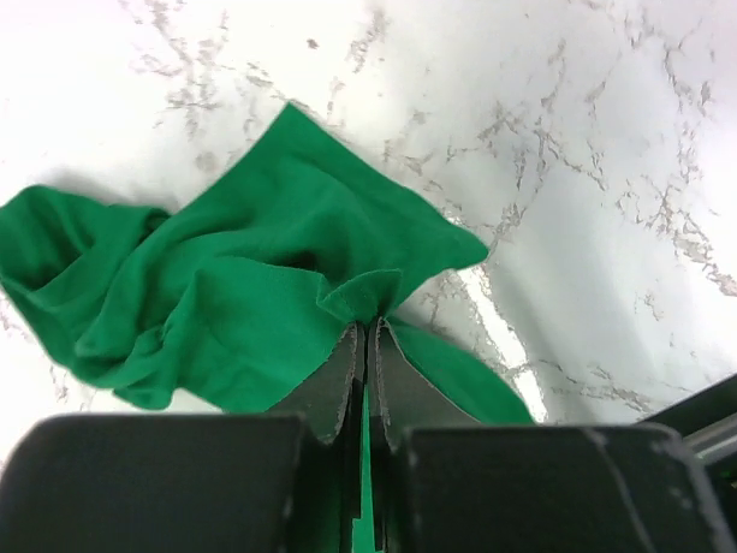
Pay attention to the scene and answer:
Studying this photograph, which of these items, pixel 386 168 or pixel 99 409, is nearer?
pixel 386 168

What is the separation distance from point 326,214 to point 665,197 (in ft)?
0.690

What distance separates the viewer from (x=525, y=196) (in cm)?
29.1

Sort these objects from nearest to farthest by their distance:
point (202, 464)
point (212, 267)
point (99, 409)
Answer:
point (202, 464) < point (212, 267) < point (99, 409)

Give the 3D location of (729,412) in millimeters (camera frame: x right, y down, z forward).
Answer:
(236, 89, 303)

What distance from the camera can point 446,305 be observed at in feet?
0.983

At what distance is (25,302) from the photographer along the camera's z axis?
0.280m

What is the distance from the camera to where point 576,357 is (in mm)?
302

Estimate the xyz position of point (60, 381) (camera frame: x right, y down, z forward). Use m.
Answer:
(-0.204, 0.070, 0.311)

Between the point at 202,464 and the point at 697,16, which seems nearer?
the point at 202,464

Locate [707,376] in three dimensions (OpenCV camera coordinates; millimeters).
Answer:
(221, 65, 302)

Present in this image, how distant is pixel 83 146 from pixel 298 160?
137mm

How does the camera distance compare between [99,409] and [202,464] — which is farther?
[99,409]

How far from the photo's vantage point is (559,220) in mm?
292

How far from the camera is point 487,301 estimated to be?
299mm

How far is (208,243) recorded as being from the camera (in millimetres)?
273

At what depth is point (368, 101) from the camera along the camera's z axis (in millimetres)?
286

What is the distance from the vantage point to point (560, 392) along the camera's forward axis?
305 millimetres

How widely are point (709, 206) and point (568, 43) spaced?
0.440ft

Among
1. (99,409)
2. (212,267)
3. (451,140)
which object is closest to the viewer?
(212,267)

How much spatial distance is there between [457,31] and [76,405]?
0.342m

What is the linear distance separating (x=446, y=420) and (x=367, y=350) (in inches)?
1.67

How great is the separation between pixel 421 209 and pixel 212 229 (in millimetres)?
125
